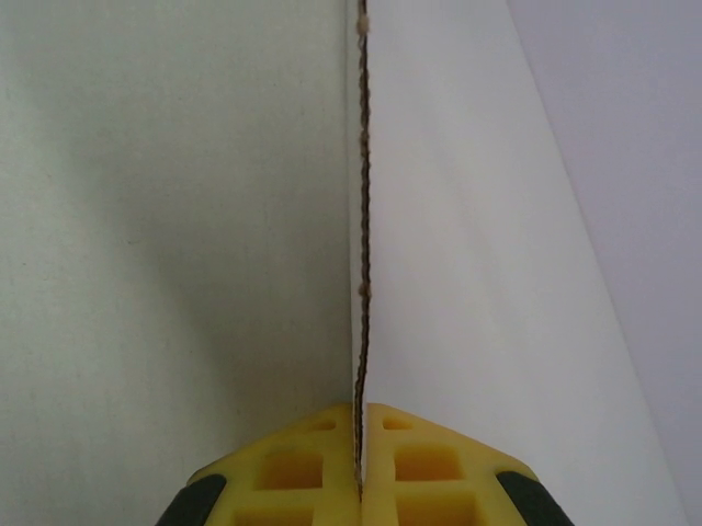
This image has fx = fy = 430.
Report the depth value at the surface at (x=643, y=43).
12.8 inches.
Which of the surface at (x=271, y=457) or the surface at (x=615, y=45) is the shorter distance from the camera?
The surface at (x=271, y=457).
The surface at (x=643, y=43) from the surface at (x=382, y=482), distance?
15.6 inches.
